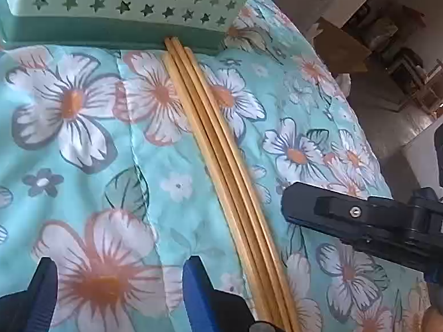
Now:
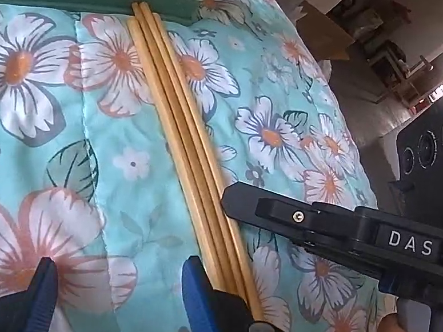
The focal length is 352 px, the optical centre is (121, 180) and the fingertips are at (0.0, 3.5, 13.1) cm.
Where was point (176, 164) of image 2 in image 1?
[215, 184]
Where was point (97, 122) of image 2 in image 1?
[144, 150]
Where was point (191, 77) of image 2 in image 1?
[222, 105]
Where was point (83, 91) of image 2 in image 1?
[130, 123]
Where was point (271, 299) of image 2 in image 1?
[304, 300]
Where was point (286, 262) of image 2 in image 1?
[315, 267]
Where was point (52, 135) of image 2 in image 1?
[107, 163]
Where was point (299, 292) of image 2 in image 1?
[329, 295]
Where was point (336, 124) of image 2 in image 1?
[356, 138]
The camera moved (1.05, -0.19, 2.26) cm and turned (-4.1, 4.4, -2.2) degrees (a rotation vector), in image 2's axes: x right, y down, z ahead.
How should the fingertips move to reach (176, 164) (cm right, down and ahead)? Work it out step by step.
In image 1: (215, 184)
Lens distortion: too large to triangulate
Depth ≈ 17.6 cm
Right of the camera = (x - centre x) * depth / focal length = (176 - 121) * 17.6 / 352 = 2.8 cm
Down from the camera = (y - centre y) * depth / focal length = (164 - 180) * 17.6 / 352 = -0.8 cm
Offset = (right, down, depth) - fingertips = (2.8, -0.8, 17.6) - (0.0, 3.5, 13.1) = (2.8, -4.3, 4.5) cm
Would the fingertips close on that exact spot? no
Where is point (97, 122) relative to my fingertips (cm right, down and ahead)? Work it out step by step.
In image 1: (144, 150)
Lens distortion: small
With the camera's turn undone = (144, 150) rotated by (4.1, -4.4, 2.2) degrees = (119, 125)
Shift in x = 119 - 97 = 22 px
Pixels from centre = 119 - 121 = -2 px
Depth = (focal length * move right - pixels from centre * move ahead) / shift = (352 * 1.05 - (-2) * 2.26) / 22 = (369.6 - (-4.52)) / 22 = 374.12 / 22 = 17.0 cm
Right of the camera = (x - centre x) * depth / focal length = (97 - 121) * 17.0 / 352 = -1.2 cm
Down from the camera = (y - centre y) * depth / focal length = (122 - 180) * 17.0 / 352 = -2.8 cm
Offset = (right, down, depth) - fingertips = (-1.2, -2.8, 17.0) - (0.0, 3.5, 13.1) = (-1.2, -6.3, 3.9) cm
Would the fingertips close on that exact spot? no
